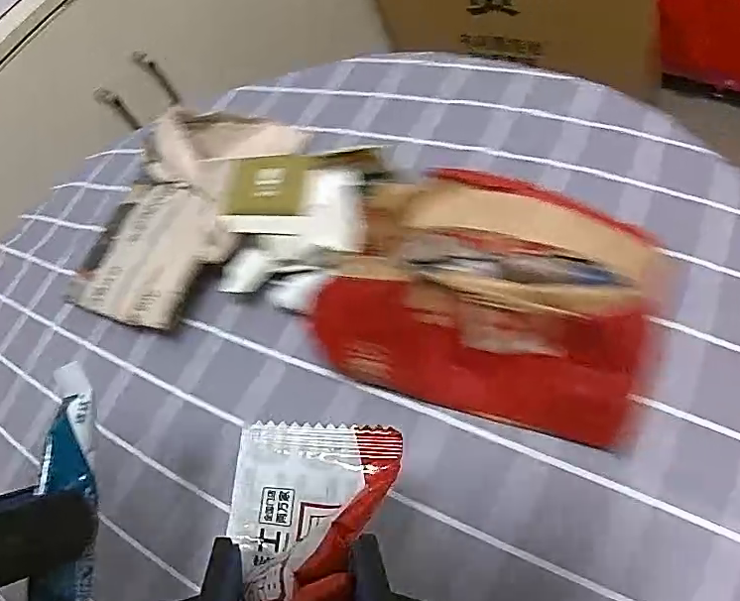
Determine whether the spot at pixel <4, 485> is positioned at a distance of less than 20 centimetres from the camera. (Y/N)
N
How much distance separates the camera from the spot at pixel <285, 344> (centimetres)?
26.2 centimetres
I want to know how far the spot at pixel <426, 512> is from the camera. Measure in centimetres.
20.2 centimetres
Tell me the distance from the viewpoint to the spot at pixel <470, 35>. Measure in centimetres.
100.0 centimetres
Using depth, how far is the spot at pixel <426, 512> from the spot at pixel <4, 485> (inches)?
8.7 inches
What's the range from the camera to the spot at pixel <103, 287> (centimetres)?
30.3 centimetres
